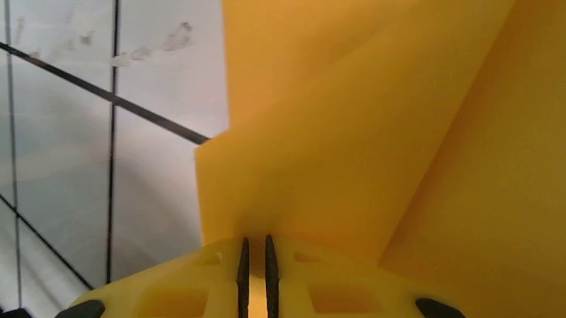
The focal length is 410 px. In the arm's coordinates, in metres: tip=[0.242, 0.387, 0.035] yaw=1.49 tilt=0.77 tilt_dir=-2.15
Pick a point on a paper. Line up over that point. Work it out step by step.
Paper: pixel (384, 60)
Spot straight below the gripper: (269, 250)
Offset right in the image ≈ 0.023 m
Offset up in the image ≈ 0.044 m
Image right, in the arm's axes = (cos(yaw), sin(yaw)) = (cos(1.49), sin(1.49)) = (0.081, 0.997)
Image up, in the arm's axes = (-sin(yaw), cos(yaw)) = (-0.997, 0.081)
Move = offset right × image right + offset up × image up = 0.023 × (0.081, 0.997) + 0.044 × (-0.997, 0.081) = (-0.042, 0.026) m
Goal = tip + move = (0.242, 0.387) + (-0.042, 0.026) = (0.200, 0.413) m
Distance to move = √((-0.042)² + 0.026²) = 0.049 m
Lined up before moving (within 0.02 m)? 0.049 ≥ 0.02, so no
